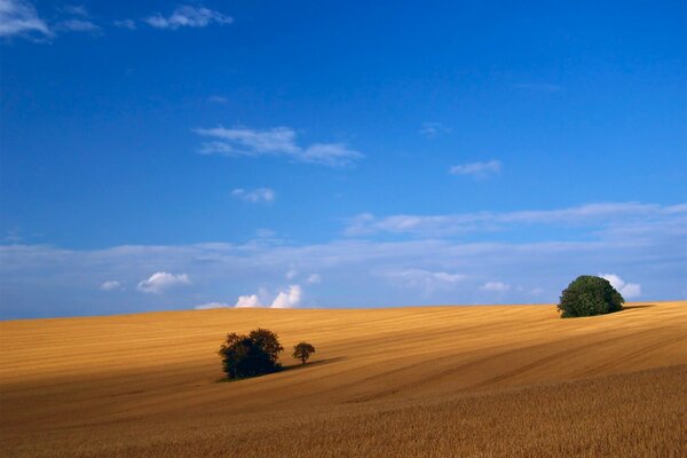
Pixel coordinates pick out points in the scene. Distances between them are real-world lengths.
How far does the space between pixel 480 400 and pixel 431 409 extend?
2008mm

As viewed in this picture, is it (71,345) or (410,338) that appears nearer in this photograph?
(410,338)

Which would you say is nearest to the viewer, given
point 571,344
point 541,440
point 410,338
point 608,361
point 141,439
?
point 541,440

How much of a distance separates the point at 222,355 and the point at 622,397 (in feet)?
104

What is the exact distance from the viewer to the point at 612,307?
7150 cm

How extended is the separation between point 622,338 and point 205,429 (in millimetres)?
32812

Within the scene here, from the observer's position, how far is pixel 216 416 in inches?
1144

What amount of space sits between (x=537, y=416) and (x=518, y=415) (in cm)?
62

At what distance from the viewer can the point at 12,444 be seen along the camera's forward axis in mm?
22875

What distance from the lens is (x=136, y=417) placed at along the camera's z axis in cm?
3203

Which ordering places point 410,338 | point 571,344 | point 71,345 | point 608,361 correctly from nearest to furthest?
1. point 608,361
2. point 571,344
3. point 410,338
4. point 71,345

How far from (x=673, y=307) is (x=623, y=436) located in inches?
2580

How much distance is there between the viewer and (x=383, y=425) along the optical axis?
1827 cm

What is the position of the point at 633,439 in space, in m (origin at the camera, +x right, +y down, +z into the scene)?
(5.49, 3.97, 13.20)

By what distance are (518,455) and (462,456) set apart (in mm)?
1016

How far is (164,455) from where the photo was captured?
655 inches

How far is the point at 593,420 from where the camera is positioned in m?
15.8

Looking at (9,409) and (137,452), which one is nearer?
(137,452)

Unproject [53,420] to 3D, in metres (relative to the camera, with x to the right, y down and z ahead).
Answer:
(-13.87, 9.16, 33.38)

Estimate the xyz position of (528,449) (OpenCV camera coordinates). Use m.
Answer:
(3.45, 4.11, 13.04)

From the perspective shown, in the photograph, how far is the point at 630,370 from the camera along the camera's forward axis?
32688mm

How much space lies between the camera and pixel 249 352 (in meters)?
46.2

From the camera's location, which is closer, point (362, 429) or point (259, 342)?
point (362, 429)
